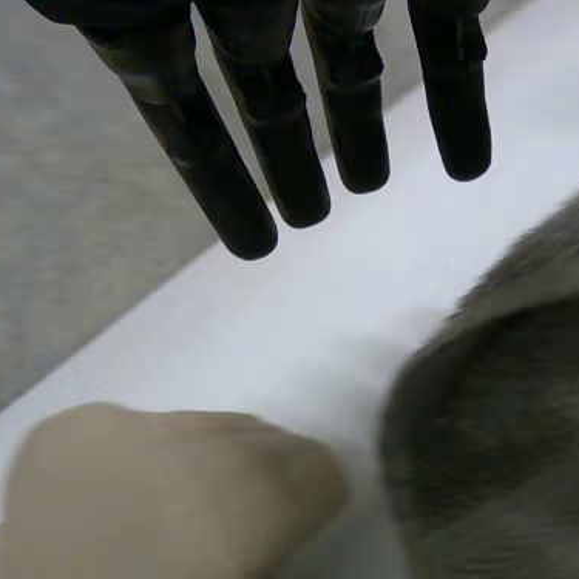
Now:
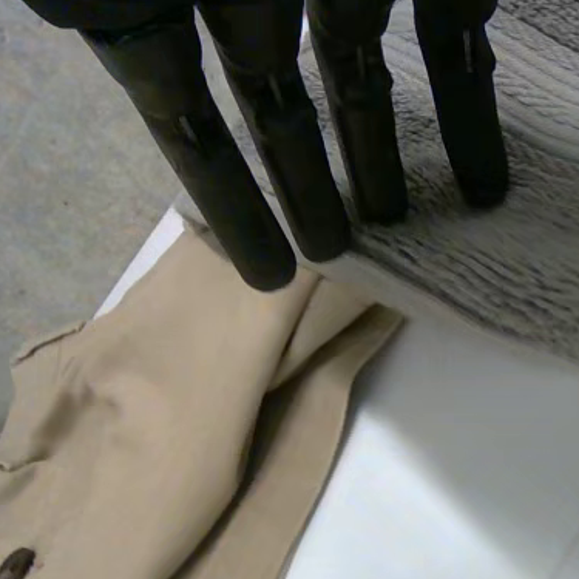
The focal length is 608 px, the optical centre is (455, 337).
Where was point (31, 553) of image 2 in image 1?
out of view
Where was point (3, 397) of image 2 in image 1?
out of view
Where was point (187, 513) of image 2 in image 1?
out of view
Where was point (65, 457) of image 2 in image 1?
out of view
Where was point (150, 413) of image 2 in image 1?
out of view
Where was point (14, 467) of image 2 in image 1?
out of view
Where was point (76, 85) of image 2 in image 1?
out of view
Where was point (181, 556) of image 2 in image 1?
out of view
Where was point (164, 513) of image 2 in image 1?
out of view
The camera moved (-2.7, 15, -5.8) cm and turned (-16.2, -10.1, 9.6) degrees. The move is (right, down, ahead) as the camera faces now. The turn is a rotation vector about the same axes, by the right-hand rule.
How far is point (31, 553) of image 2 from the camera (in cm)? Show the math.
In image 1: out of view, so can't triangulate
Depth by eye ≈ 24.2 cm
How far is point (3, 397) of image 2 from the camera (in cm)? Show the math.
In image 1: out of view, so can't triangulate
Depth by eye ≈ 52.5 cm
